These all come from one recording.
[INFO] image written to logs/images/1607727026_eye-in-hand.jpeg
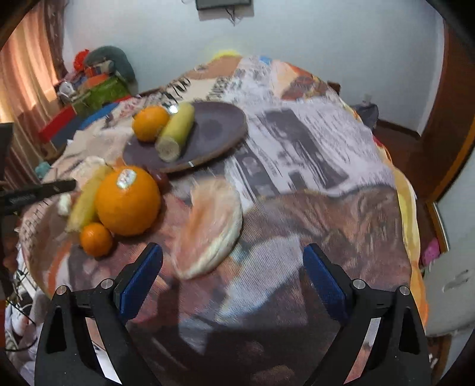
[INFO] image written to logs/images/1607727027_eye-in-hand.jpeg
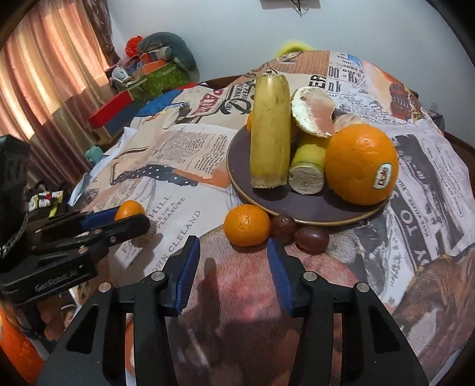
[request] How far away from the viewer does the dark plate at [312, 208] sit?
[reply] Its depth is about 5.8 inches.
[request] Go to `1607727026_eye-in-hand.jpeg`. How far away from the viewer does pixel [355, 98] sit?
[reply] The depth is 47.2 inches.
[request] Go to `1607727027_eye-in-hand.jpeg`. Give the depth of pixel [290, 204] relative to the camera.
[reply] Estimated at 6.2 inches.
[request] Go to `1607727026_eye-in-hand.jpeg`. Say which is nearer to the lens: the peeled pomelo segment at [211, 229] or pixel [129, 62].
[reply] The peeled pomelo segment at [211, 229].
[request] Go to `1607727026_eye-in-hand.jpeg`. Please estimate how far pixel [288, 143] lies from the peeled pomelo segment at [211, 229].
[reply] Just about 6.3 inches.
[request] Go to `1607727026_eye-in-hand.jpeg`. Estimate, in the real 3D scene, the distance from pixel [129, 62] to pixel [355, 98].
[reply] I'd say 82.2 inches.
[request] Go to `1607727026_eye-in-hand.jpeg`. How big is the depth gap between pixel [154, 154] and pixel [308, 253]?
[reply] Pixel [154, 154] sits 5.7 inches further back.
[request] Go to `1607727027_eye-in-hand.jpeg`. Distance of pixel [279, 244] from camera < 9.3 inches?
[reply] yes
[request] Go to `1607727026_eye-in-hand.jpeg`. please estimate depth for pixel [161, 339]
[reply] It's about 3.7 inches away.
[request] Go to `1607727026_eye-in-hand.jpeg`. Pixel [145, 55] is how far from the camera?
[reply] That's 43.7 inches.
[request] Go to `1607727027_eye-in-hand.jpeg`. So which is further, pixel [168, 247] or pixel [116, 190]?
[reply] It would be pixel [116, 190].
